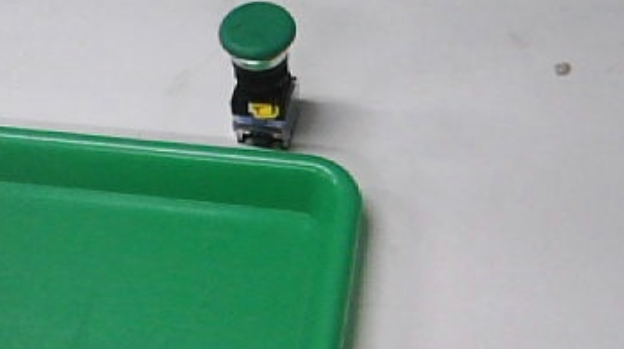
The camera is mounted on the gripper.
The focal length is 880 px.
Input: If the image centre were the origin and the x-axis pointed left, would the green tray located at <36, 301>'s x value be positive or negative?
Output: positive
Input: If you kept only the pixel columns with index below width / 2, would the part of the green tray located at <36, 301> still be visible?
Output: yes
